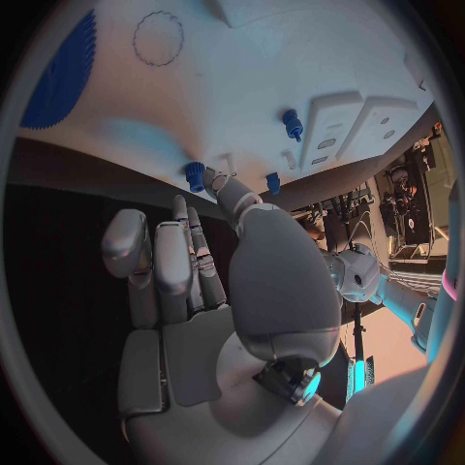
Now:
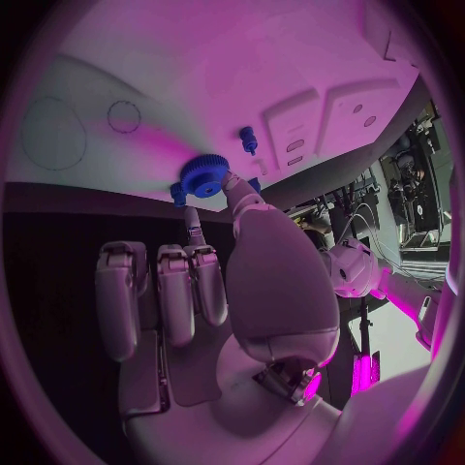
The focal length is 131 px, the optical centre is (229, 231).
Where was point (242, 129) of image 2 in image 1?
[287, 111]
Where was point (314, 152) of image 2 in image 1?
[335, 155]
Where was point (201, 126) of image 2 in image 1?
[251, 91]
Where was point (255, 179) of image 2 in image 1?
[274, 174]
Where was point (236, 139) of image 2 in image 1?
[278, 122]
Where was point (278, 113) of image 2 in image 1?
[327, 105]
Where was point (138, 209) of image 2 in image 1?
[137, 193]
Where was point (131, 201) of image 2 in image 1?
[131, 180]
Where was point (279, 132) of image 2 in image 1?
[320, 125]
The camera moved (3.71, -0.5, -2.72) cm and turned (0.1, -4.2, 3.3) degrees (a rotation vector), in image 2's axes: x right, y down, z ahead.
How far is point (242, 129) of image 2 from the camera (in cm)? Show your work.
Same point in image 1: (287, 111)
Lens distortion: too large to triangulate
Depth by eye ≈ 10.7 cm
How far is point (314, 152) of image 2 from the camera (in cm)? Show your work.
Same point in image 1: (335, 155)
Lens distortion: too large to triangulate
Depth by eye ≈ 16.1 cm
